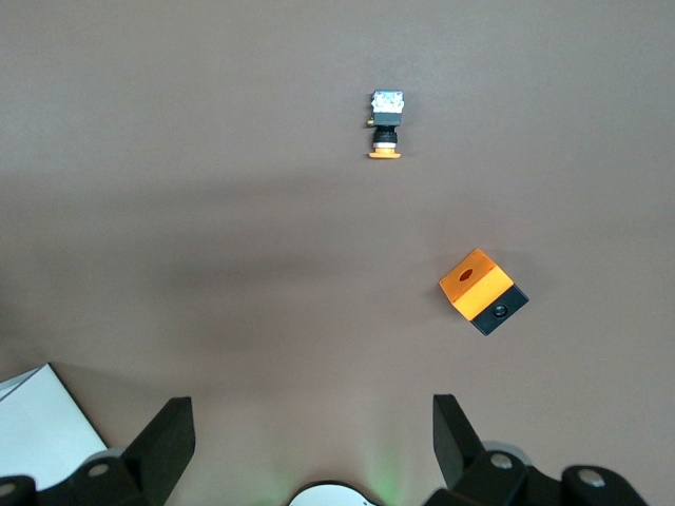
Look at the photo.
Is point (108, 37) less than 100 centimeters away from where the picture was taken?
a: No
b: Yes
b
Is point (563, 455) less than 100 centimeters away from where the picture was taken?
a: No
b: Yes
b
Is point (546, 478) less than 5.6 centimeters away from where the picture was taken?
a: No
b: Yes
a
